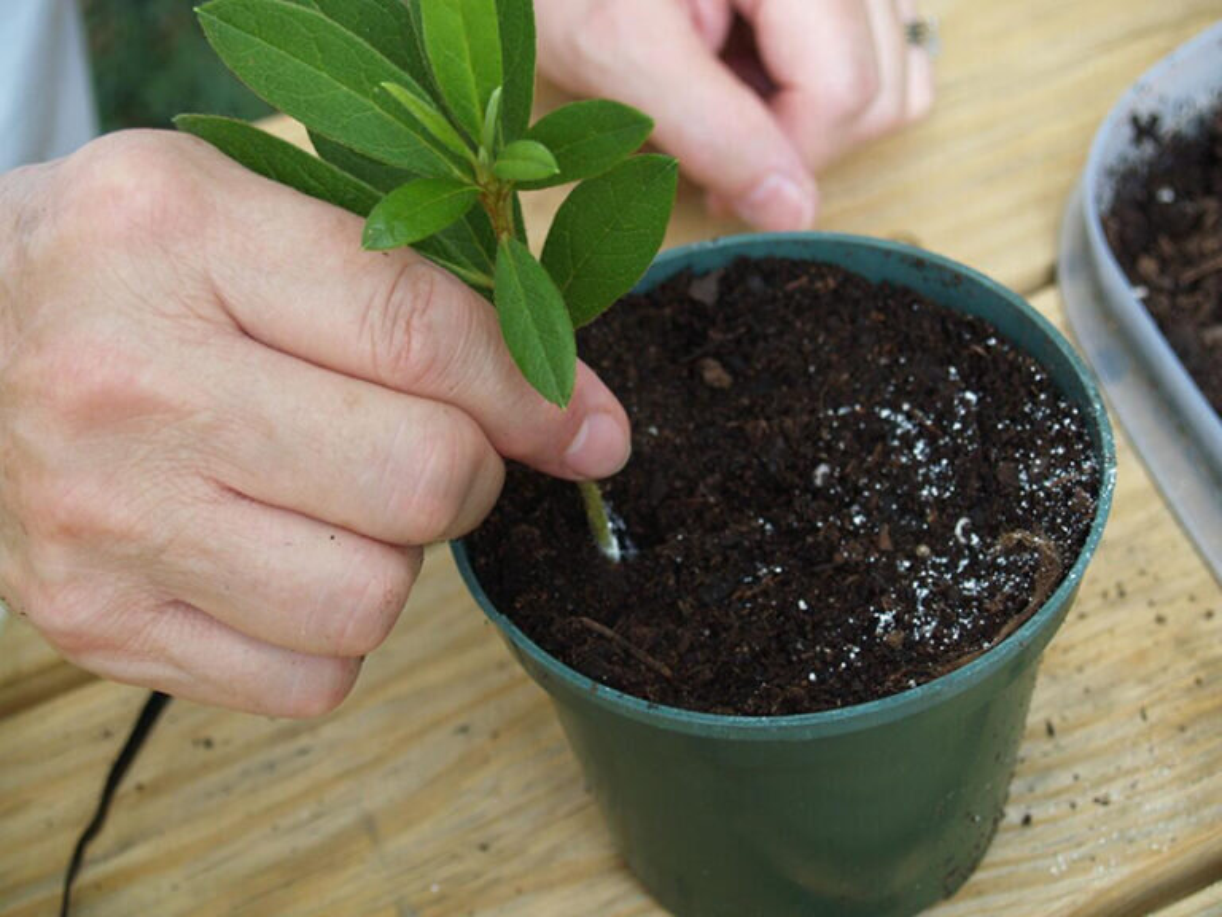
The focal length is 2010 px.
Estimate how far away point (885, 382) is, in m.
0.524
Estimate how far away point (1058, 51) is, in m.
0.744
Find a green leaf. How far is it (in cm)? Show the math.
Position in the image: (280, 161)
Endpoints: (179, 115), (374, 204)
Apparent span = √((374 - 179)² + (204 - 115)²) = 214 px
Actual span ≈ 4.9 cm
Distance = focal length × actual span / apparent span = 2010 × 4.9 / 214 = 46.0 cm
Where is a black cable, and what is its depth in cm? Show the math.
Position in the image: (112, 787)
Endpoints: (59, 916), (159, 691)
Apparent span = √((159 - 59)² + (916 - 691)²) = 246 px
Actual span ≈ 7.0 cm
Distance = focal length × actual span / apparent span = 2010 × 7.0 / 246 = 57.2 cm
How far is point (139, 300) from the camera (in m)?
0.460
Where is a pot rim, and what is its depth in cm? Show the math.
Position in the image: (899, 699)
Endpoints: (632, 718), (1076, 355)
Apparent span = √((1076 - 632)² + (718 - 355)²) = 574 px
Actual span ≈ 12.8 cm
Distance = focal length × actual span / apparent span = 2010 × 12.8 / 574 = 44.8 cm
